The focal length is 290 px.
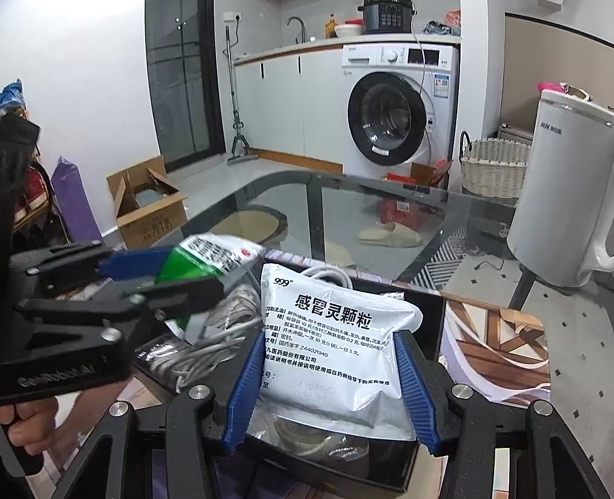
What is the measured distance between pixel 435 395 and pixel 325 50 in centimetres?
181.0

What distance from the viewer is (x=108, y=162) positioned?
116.9 cm

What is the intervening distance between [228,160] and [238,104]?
0.505 meters

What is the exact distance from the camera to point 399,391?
0.098m

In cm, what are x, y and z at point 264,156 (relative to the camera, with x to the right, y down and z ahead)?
(-36.3, -77.3, 229.6)

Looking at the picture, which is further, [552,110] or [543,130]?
[543,130]

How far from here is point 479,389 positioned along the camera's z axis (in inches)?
6.73

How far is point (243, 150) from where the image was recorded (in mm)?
2343

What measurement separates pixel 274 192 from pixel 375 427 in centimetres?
55.3

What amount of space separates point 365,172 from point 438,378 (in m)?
1.539

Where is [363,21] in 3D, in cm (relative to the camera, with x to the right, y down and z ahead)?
(27.7, -126.7, 119.1)

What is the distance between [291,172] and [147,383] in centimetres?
53.8

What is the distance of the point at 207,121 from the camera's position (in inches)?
84.63

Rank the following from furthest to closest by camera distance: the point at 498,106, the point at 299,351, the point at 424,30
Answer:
the point at 498,106, the point at 424,30, the point at 299,351

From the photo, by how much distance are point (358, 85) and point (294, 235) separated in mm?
1021

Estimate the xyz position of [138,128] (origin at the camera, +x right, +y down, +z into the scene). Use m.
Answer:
(-0.887, -0.636, 1.221)

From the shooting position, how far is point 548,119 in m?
0.209

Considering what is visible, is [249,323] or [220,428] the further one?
[249,323]

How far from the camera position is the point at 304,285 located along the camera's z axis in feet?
0.435

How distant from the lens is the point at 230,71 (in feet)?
6.648

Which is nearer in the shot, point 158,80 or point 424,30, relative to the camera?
point 424,30

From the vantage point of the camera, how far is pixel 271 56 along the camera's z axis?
1.720 m

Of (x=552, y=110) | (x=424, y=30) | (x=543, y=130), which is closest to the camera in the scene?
(x=552, y=110)
